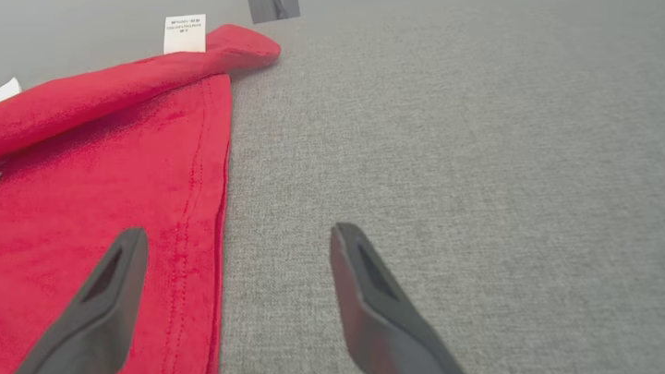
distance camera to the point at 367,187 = 0.197 m.
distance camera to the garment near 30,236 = 0.189 m.
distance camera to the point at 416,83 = 0.253 m.
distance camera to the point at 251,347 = 0.150 m.
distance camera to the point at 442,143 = 0.213 m.
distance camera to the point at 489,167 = 0.199 m.
